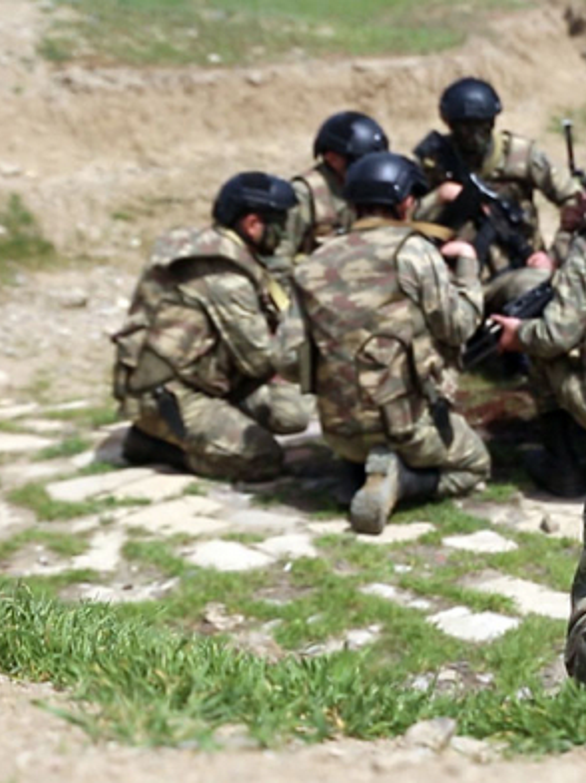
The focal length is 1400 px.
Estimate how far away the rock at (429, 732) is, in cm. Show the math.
Opposite edges: (404, 733), (455, 733)
True size ≈ 11.6 cm
Size in the image = 455 − 404 = 51 px
Distance from the camera = focal length × true size ÷ size in the image = 1400 × 11.6 ÷ 51 = 318.4 cm
